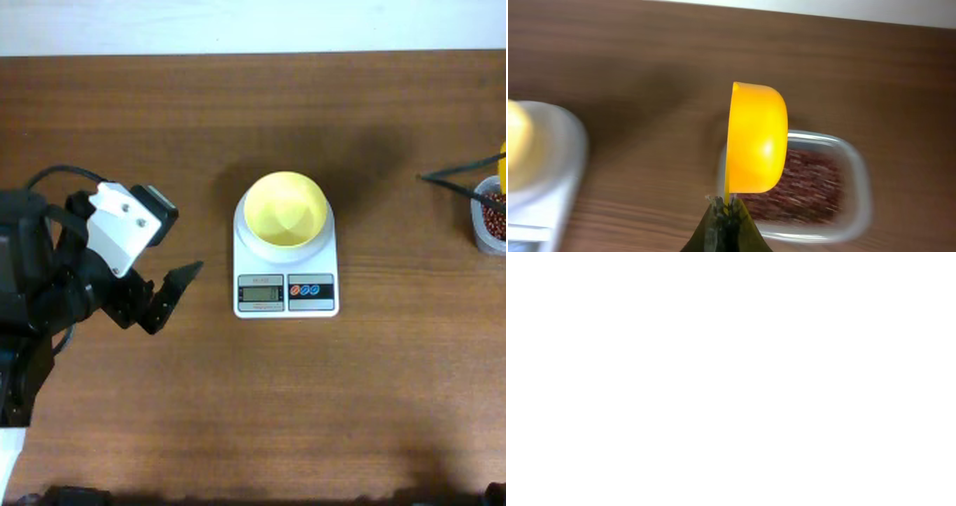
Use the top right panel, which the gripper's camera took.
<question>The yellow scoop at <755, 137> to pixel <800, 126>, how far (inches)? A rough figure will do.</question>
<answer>Around 11 in, point to point.</answer>
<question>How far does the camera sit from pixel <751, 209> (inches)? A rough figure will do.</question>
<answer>The depth is 10 in.</answer>
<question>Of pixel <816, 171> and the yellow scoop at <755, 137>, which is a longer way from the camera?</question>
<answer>Pixel <816, 171> is further.</answer>
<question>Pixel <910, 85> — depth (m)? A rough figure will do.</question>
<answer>0.40 m or so.</answer>
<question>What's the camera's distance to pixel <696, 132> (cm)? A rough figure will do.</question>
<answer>It's 35 cm away.</answer>
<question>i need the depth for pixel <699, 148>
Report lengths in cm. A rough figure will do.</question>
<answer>Maybe 34 cm.</answer>
